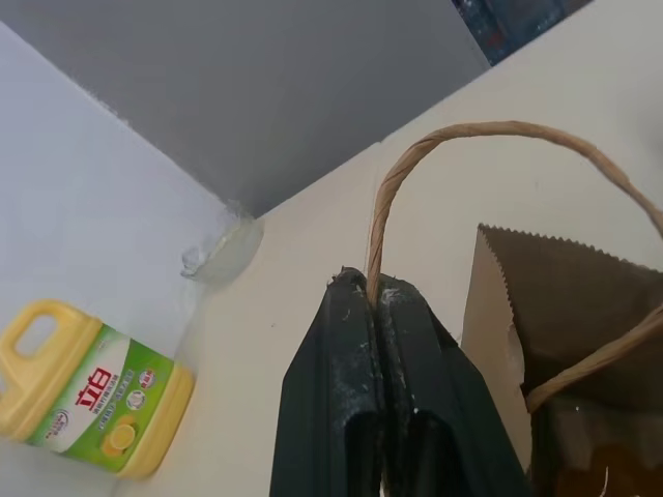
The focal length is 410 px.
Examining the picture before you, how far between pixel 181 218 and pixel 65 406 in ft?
1.396

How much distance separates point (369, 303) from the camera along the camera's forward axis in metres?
0.081

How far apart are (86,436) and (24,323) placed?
154mm

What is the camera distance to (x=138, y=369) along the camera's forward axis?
20.57 inches

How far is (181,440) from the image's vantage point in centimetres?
51.6

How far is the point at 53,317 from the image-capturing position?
48.9 centimetres

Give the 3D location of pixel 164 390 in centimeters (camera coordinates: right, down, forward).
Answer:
(-22.0, 18.7, 53.8)

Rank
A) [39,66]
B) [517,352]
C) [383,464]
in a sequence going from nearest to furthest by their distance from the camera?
[383,464]
[517,352]
[39,66]

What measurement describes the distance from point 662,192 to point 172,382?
561mm

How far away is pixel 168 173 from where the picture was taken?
2.688ft

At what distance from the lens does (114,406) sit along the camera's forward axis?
48.9 cm

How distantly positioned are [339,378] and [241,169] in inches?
31.79

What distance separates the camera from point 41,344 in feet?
1.577

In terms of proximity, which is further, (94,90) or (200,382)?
(94,90)

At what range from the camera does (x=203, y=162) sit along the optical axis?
0.822m

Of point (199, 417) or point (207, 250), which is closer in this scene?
point (199, 417)

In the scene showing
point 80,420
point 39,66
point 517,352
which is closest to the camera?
point 517,352

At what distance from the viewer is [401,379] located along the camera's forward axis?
62 mm

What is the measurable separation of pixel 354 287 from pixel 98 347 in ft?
1.695

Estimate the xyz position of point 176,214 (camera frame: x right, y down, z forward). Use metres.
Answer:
(-0.302, -0.068, 0.802)

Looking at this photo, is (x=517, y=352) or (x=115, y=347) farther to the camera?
(x=115, y=347)

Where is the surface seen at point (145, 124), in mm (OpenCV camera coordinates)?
(-352, -238, 775)

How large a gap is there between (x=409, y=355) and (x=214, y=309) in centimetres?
67.3
